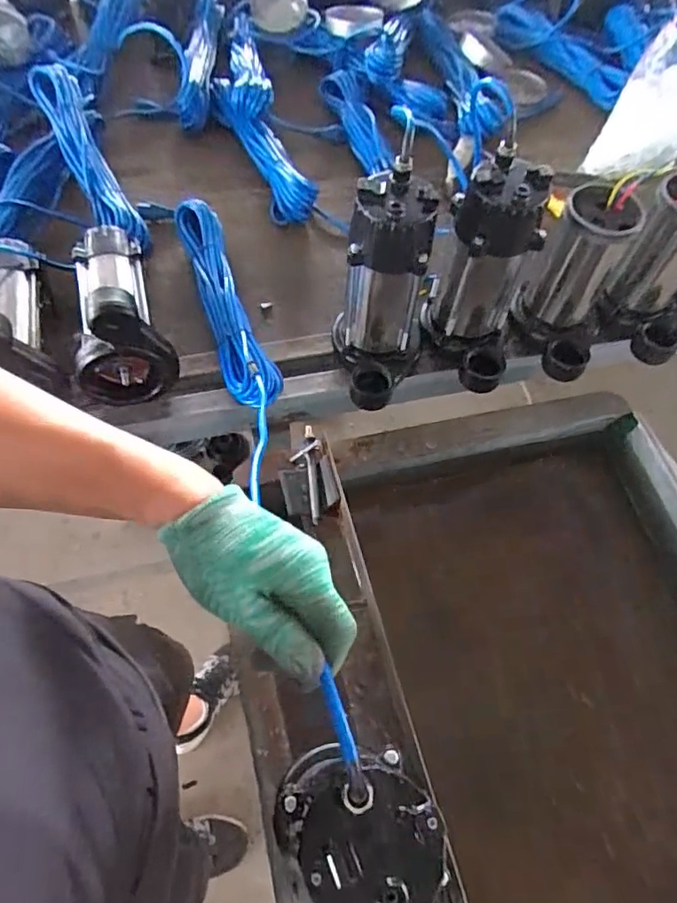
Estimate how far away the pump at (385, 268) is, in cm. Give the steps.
Edges: (401, 155), (366, 409)
Real size ≈ 30.6 cm
Size in the image = sqrt((401 - 366)^2 + (409 - 155)^2) = 256 px
Focal length ≈ 560 px
Distance from the camera = focal length * real size / size in the image = 560 * 30.6 / 256 = 66.9 cm
